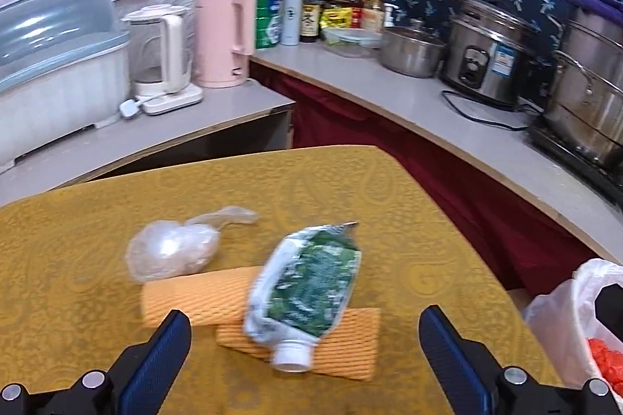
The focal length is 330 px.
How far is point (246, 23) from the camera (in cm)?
63.6
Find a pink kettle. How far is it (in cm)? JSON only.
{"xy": [222, 14], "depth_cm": 62.5}
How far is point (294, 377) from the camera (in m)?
0.24
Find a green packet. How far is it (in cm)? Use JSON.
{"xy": [300, 297], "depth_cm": 25.9}
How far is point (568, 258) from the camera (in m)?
0.47
